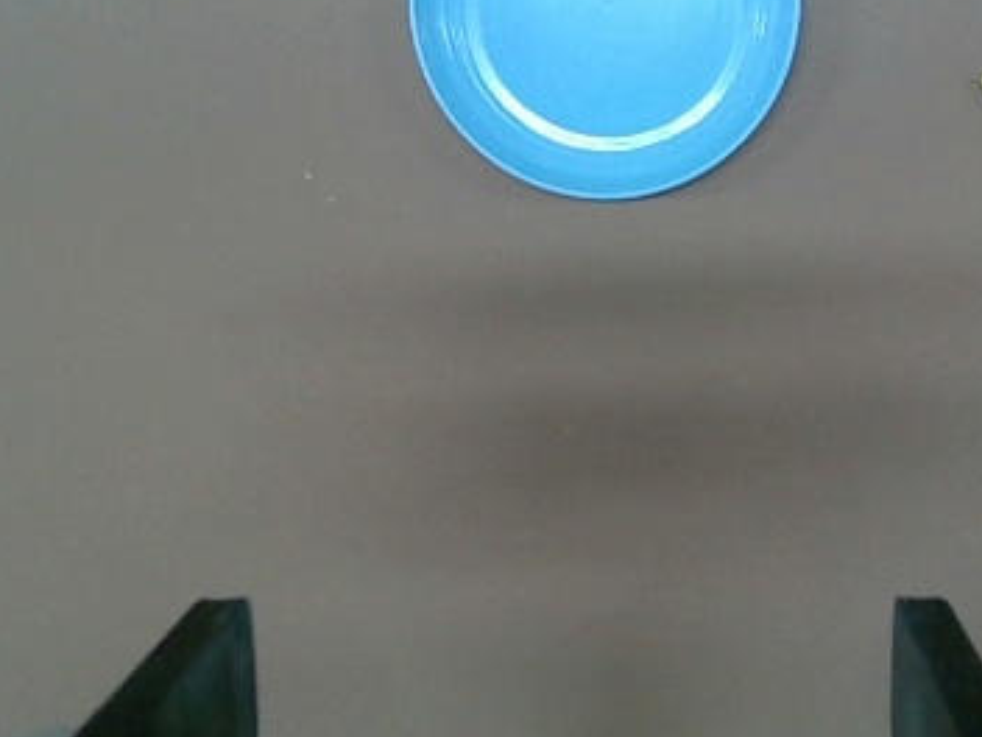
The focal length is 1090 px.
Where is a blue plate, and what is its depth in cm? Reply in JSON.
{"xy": [609, 4], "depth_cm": 56.2}
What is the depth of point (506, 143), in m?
0.567
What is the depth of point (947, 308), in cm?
58.5
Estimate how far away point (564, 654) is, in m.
0.632
